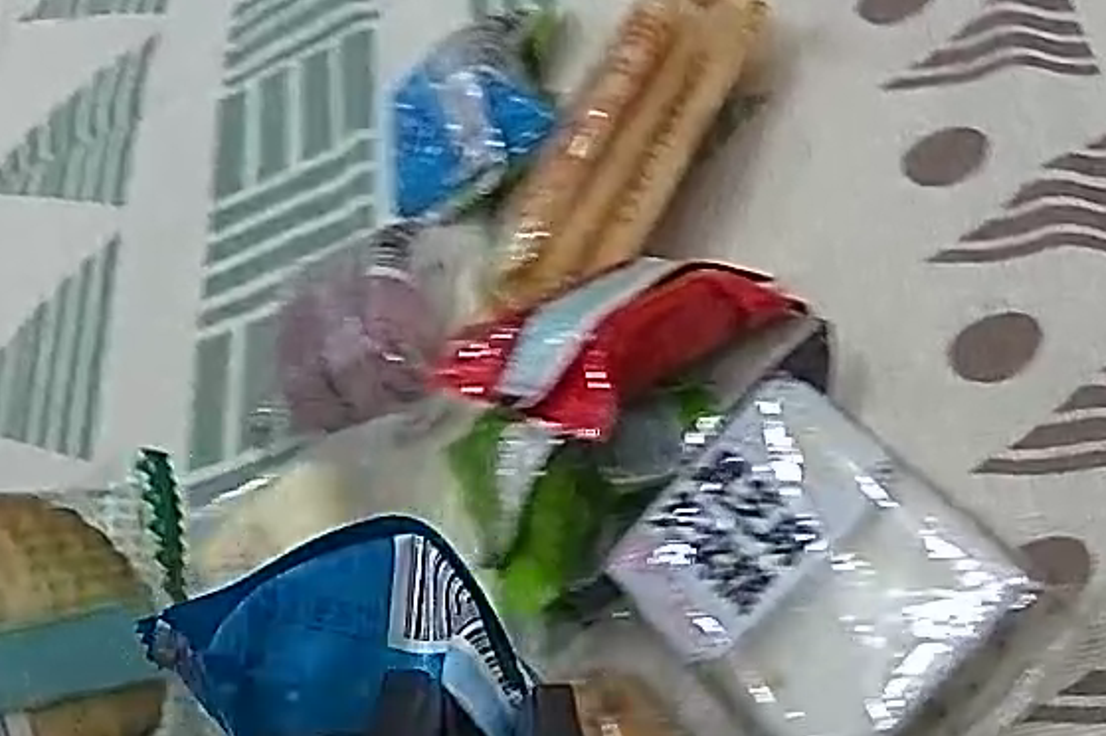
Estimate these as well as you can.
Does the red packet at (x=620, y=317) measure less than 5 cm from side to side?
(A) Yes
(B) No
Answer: A
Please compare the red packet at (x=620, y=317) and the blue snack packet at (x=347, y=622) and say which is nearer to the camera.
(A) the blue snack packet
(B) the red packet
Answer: A
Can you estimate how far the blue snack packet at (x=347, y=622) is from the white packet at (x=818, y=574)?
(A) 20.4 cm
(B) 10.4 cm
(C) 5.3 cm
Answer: B
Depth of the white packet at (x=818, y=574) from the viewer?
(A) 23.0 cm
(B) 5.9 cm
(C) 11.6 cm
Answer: A
